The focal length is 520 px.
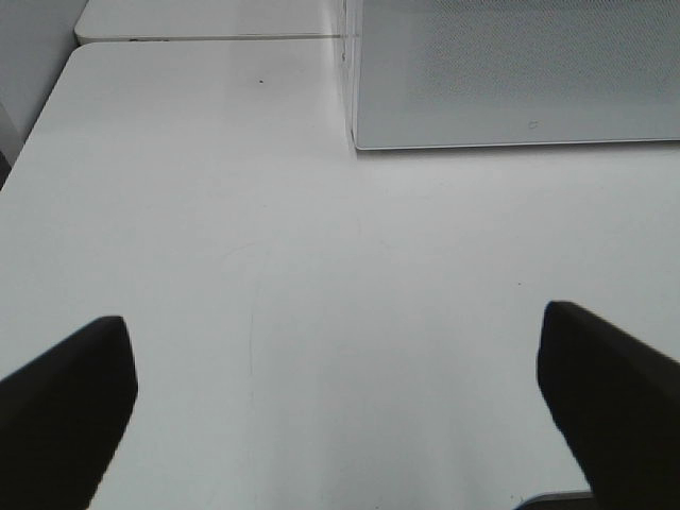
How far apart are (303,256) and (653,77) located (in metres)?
0.367

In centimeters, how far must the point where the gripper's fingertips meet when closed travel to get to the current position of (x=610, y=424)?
5.5

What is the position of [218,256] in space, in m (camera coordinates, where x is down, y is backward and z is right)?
(0.022, -0.471, -0.107)

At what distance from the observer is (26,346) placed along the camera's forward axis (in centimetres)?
41.1

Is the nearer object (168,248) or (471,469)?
(471,469)

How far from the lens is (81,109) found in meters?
0.610

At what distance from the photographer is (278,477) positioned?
1.150ft

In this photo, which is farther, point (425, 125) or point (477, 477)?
point (425, 125)

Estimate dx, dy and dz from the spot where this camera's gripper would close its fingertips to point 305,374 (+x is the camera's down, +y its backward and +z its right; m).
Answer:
(0.076, -0.277, -0.025)

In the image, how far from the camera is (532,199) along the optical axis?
0.520 m

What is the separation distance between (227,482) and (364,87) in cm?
34.2

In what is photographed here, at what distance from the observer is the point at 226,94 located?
2.075ft

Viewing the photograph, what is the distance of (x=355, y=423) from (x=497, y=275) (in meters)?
0.181

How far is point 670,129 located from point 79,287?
0.590m

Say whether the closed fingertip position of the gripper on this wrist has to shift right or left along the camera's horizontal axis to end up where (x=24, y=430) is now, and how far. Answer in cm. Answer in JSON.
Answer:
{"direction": "left", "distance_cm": 4.9}

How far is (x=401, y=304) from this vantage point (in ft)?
1.441

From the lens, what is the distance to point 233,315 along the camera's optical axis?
43.2 centimetres

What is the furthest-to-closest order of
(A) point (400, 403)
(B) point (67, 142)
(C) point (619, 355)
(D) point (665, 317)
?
(B) point (67, 142)
(D) point (665, 317)
(A) point (400, 403)
(C) point (619, 355)

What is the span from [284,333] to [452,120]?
0.267m

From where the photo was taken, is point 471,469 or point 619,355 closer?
point 619,355

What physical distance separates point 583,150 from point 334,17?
0.393 metres

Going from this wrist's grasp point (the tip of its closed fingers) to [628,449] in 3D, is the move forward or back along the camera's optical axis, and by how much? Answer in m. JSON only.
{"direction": "back", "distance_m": 0.030}

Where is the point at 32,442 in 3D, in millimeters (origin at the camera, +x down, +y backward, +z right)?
(34, -84, -49)

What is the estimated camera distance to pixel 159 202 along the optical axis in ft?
1.688

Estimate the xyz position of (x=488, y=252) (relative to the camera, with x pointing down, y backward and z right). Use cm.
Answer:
(1.9, -47.6, 13.6)

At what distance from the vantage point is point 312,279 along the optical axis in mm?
455

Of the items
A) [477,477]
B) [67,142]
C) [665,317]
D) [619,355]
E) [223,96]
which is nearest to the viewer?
[619,355]
